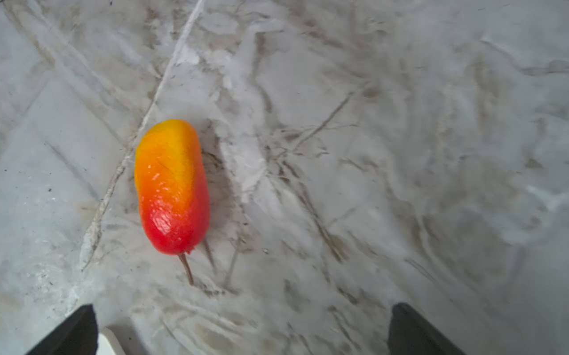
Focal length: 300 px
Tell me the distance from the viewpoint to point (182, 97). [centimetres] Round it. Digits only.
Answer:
22
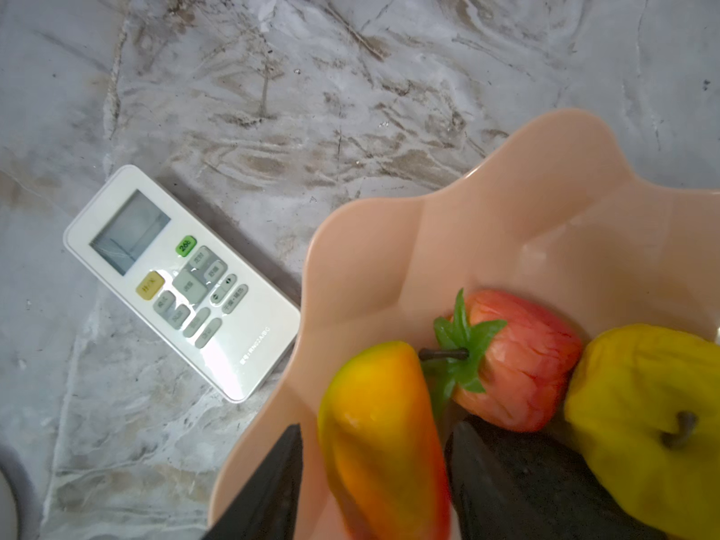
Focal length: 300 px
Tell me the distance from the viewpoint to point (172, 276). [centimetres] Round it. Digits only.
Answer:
16
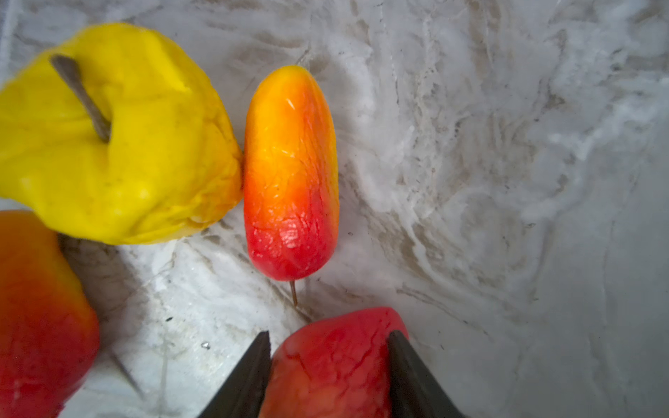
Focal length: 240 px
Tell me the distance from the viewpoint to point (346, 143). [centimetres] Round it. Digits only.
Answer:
13
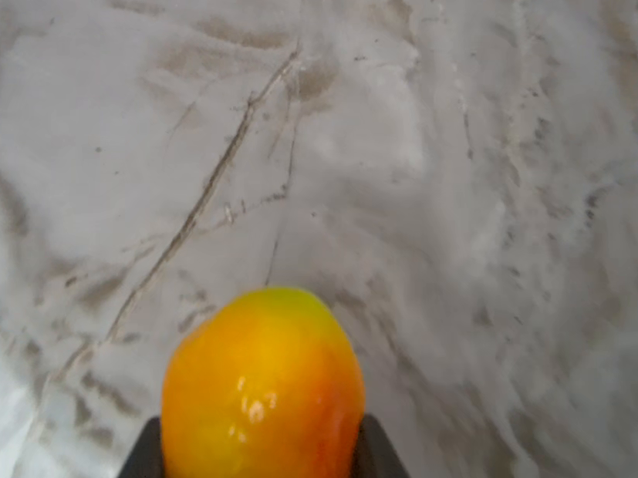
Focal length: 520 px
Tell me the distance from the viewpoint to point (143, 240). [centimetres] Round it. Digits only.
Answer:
14
